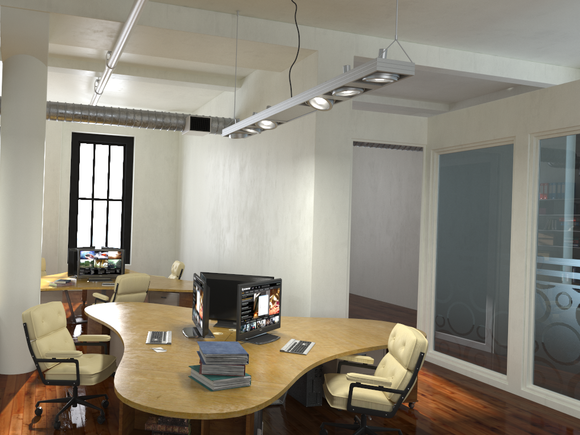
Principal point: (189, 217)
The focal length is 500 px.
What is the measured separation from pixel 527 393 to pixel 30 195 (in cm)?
602

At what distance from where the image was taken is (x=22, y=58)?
5.83 metres

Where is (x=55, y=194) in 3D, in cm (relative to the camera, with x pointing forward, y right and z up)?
(1213, -323, 55)

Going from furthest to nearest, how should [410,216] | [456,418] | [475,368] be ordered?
[410,216]
[475,368]
[456,418]

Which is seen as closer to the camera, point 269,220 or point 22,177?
point 22,177

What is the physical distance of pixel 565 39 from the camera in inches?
266

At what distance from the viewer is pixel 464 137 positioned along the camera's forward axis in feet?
21.3

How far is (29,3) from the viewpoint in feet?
18.3

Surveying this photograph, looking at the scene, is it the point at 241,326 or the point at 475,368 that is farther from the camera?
the point at 475,368

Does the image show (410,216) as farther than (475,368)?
Yes

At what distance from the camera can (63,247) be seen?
40.7ft

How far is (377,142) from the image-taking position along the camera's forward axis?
22.6 ft

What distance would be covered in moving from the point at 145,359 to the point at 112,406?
1.27 meters

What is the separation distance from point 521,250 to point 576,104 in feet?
5.34

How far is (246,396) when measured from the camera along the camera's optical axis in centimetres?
321

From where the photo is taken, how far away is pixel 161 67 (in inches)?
337

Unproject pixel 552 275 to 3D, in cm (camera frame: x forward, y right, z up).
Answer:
(540, 390, -62)

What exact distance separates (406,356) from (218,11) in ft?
14.7

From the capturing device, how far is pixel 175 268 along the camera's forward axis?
9.91m

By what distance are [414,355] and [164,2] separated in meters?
4.67

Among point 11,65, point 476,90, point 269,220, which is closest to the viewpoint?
point 11,65

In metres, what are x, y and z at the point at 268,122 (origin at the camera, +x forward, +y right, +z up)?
(5.21, 0.82, 0.98)

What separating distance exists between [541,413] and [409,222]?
6815 millimetres
